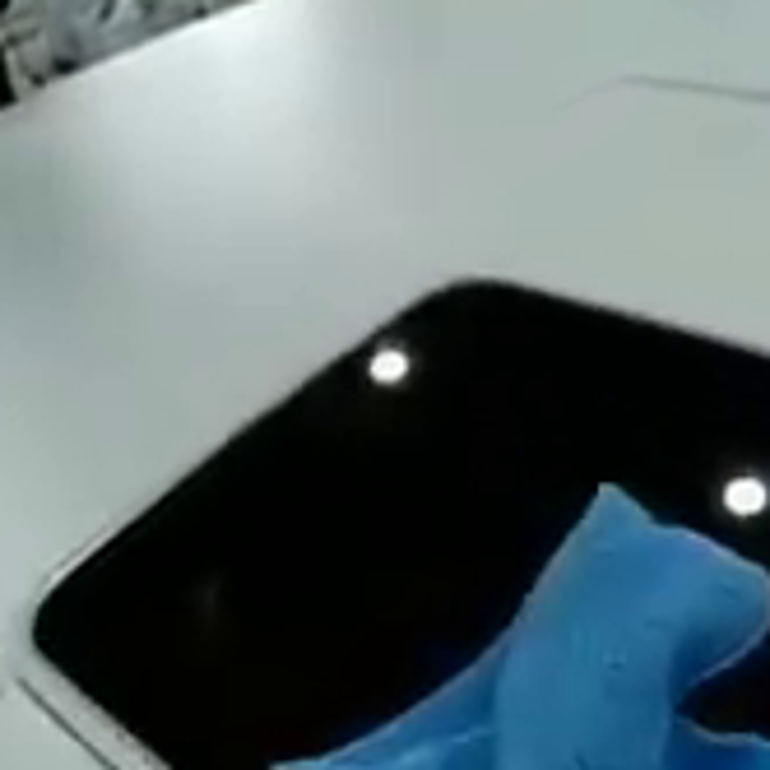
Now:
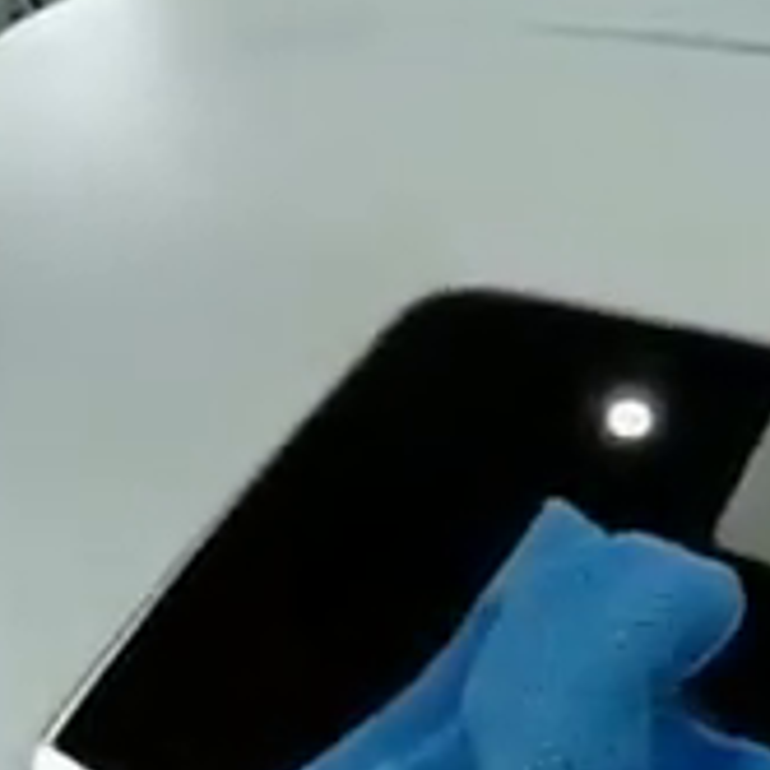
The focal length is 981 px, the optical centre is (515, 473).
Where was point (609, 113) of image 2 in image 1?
[685, 156]
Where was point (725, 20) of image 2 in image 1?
out of view
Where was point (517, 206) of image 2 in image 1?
[581, 227]
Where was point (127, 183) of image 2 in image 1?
[247, 181]
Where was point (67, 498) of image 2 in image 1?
[141, 425]
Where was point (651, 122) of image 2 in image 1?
[721, 167]
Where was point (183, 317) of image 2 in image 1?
[271, 293]
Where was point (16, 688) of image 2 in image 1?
[64, 565]
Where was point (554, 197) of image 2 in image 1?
[616, 222]
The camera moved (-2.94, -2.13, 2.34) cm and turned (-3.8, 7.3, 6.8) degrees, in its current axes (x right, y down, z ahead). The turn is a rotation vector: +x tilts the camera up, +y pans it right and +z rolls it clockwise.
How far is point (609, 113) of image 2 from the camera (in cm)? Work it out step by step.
Match in image 1: (685, 156)
Lens distortion: too large to triangulate
Depth by eye ≈ 32.3 cm
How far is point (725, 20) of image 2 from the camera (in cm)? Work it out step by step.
Match in image 1: out of view, so can't triangulate
Depth by eye ≈ 38.6 cm
